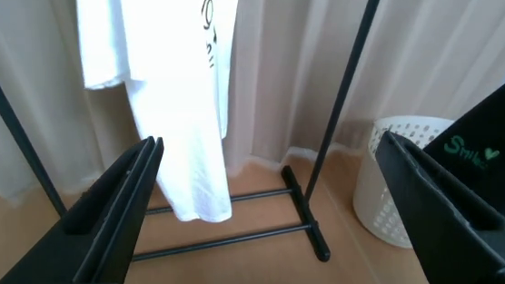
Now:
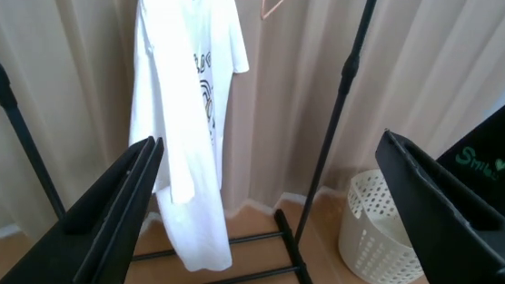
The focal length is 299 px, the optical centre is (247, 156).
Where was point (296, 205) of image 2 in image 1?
[305, 160]
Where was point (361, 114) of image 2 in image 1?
[385, 52]
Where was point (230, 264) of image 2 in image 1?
[233, 213]
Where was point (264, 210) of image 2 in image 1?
[270, 166]
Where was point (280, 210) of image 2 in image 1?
[287, 167]
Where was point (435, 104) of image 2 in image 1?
[469, 43]
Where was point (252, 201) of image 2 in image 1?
[256, 158]
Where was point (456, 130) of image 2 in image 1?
[488, 77]
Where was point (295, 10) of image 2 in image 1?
out of view
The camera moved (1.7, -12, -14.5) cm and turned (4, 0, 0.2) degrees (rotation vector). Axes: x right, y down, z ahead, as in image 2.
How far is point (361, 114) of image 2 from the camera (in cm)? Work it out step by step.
Same point in image 1: (385, 52)
Lens distortion: small
Without the rotation = (385, 52) rotated by (-4, 0, -0.2) degrees = (382, 74)
Disparity in y = 74 - 114 = -40 px
Pixels from centre = 74 - 156 = -82 px
Depth = (focal length * move down - pixels from centre * move ahead) / disparity = (299 * (-12) - (-82) * (-14.5)) / (-40) = (-3588 - 1189) / (-40) = -4777 / (-40) = 119.4 cm
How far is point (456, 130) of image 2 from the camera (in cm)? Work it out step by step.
Same point in image 1: (488, 77)
Lens distortion: small
Without the rotation = (488, 77) rotated by (-4, 0, -0.2) degrees = (484, 98)
Disparity in y = 98 - 130 = -32 px
Pixels from centre = 98 - 156 = -58 px
Depth = (focal length * move down - pixels from centre * move ahead) / disparity = (299 * (-12) - (-58) * (-14.5)) / (-32) = (-3588 - 841) / (-32) = -4429 / (-32) = 138.4 cm
